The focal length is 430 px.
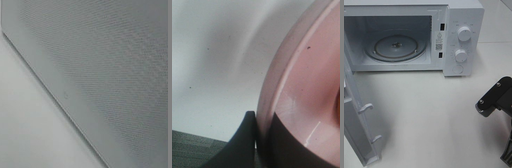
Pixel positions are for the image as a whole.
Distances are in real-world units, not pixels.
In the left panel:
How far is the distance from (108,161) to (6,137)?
0.086 meters

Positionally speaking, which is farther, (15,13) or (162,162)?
(15,13)

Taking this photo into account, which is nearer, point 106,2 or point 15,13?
point 106,2

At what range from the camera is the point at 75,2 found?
300 mm

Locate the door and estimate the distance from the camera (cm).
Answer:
(119,67), 27.8 cm

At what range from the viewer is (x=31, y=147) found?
13.66 inches

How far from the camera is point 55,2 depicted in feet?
1.072

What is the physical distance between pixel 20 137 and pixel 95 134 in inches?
2.50

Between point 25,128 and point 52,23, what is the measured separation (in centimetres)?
9.1

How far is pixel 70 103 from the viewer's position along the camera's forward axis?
1.200 feet

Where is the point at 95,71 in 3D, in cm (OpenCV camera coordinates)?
(0.8, -0.9, 30.8)

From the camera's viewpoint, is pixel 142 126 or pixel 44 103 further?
pixel 44 103

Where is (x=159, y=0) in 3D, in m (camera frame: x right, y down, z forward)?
(0.038, -0.043, 0.227)

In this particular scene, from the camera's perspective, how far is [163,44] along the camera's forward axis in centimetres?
23.5

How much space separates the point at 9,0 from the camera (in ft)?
1.329

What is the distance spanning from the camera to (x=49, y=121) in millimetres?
371

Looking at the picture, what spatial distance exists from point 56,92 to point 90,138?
0.054 metres

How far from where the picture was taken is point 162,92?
9.77 inches
